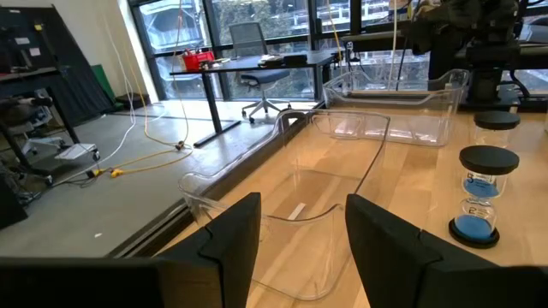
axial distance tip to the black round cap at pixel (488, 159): 15.0 cm
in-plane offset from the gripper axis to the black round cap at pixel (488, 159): right by 19.2 cm / down by 3.7 cm
